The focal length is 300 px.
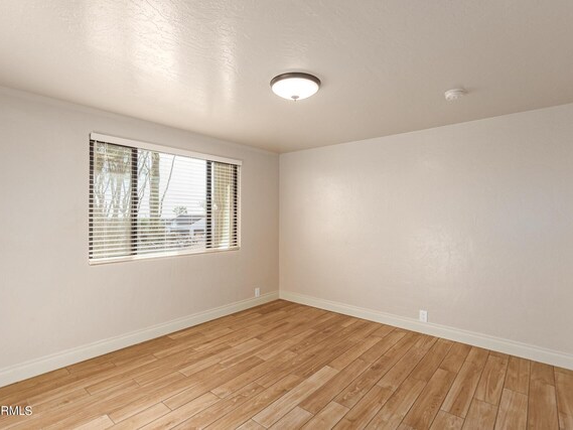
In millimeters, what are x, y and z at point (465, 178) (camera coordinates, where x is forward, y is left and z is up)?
(3341, -1987, 402)

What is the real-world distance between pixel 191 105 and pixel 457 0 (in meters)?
2.21

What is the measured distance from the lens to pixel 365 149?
4120mm

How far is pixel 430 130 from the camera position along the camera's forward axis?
3.58 m

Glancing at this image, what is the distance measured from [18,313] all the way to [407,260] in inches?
157

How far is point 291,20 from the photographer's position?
5.29 ft

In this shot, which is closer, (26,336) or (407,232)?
(26,336)

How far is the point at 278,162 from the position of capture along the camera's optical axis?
16.6 ft

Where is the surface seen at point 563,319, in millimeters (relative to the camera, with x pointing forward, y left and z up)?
(2807, -2573, -974)

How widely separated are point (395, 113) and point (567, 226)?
190cm

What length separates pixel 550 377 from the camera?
8.59ft

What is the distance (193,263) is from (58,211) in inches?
61.2

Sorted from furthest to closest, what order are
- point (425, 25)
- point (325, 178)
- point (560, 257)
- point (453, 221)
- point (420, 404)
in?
point (325, 178) → point (453, 221) → point (560, 257) → point (420, 404) → point (425, 25)

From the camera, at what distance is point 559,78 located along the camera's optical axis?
226 centimetres

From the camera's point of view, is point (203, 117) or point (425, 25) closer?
point (425, 25)

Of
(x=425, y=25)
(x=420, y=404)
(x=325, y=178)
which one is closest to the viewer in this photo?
(x=425, y=25)

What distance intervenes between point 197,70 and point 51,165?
1.68 m

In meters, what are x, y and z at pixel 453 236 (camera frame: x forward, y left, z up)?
(3.43, -1.90, -0.24)

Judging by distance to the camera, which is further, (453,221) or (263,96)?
(453,221)

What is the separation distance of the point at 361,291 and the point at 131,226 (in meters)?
3.01

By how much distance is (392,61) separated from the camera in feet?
6.68

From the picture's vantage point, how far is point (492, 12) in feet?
5.04

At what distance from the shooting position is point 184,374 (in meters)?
2.62
